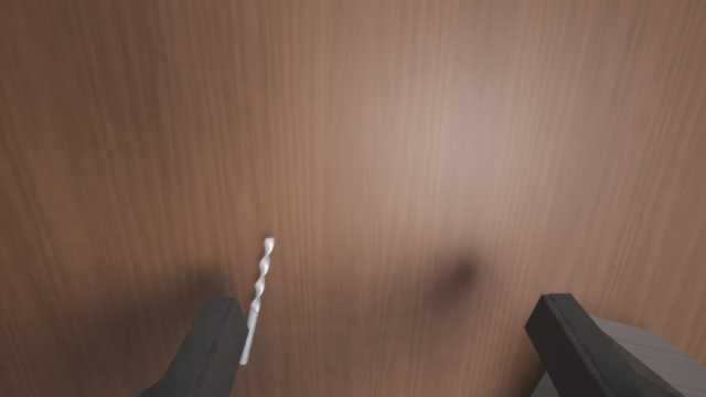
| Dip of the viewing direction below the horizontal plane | 74 deg |
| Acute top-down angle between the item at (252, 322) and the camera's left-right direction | 75 deg |
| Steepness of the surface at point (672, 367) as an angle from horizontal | 90 deg |
